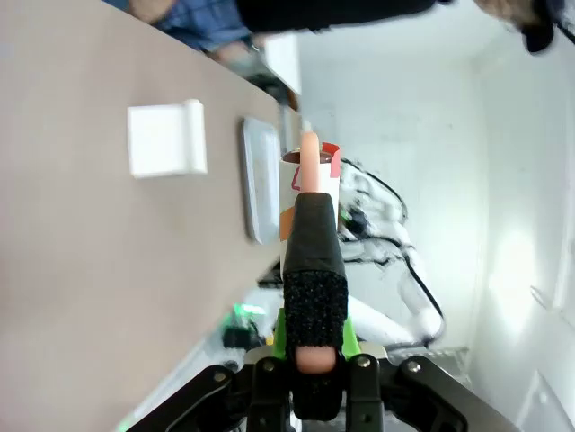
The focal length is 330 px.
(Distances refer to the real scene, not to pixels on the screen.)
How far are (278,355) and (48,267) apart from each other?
316mm

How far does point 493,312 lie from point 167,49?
373.4 centimetres

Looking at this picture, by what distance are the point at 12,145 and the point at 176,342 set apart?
41.6cm

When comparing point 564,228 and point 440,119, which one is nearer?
point 564,228

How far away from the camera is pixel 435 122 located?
11.393 ft

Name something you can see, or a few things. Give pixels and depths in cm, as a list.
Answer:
- roll (193, 138): 45.9 cm
- table (81, 269): 33.9 cm

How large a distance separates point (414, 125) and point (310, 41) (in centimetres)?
154.7

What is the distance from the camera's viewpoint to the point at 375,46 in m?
3.25

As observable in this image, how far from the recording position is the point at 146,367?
1.441ft

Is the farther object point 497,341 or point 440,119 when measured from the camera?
point 440,119

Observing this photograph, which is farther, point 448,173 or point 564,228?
point 448,173

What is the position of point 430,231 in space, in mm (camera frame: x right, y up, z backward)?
(1711, -128, -3646)

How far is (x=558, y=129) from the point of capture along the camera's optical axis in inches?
67.24

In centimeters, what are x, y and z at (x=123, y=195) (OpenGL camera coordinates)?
(-23.1, 3.6, -42.1)

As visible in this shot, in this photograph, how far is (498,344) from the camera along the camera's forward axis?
2744 mm

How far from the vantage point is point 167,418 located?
0.08 metres

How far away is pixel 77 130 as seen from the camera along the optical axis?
332 mm

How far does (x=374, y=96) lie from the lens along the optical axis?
3639mm
